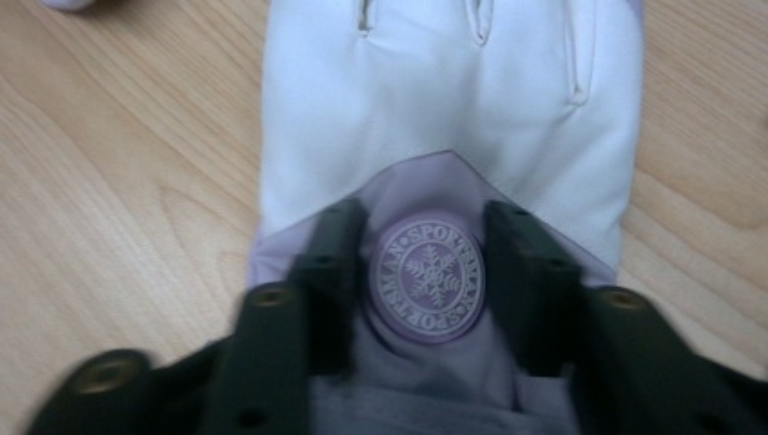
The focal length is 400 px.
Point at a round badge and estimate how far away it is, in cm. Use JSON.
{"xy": [428, 283], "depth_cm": 9.2}
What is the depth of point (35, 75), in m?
0.14
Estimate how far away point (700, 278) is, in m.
0.12
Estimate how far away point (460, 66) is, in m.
0.11
